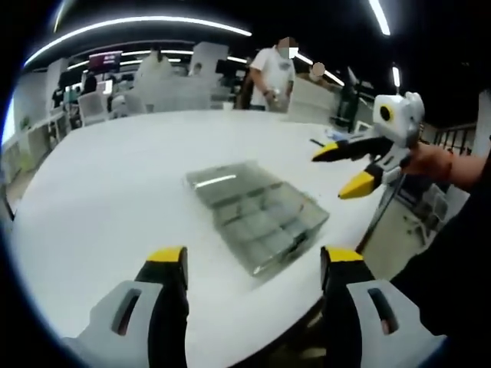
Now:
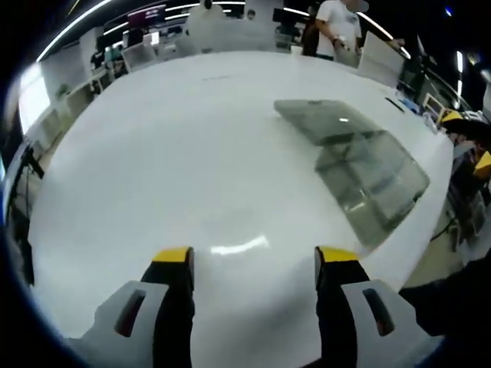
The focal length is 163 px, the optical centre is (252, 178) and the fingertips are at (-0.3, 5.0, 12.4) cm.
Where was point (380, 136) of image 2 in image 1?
[279, 187]
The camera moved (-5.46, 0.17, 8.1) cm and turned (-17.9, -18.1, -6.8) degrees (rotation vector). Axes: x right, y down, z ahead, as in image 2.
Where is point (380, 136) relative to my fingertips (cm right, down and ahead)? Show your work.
Same point in image 1: (279, 187)
Lens distortion: too large to triangulate
Estimated depth ≈ 19.9 cm
Right of the camera ≈ 21.1 cm
Down from the camera ≈ -6.9 cm
From the fingertips = (right, down, depth) - fingertips = (21.1, -6.9, 19.9) - (-0.3, 5.0, 12.4) = (21.4, -11.9, 7.5) cm
Would the fingertips close on that exact spot? no
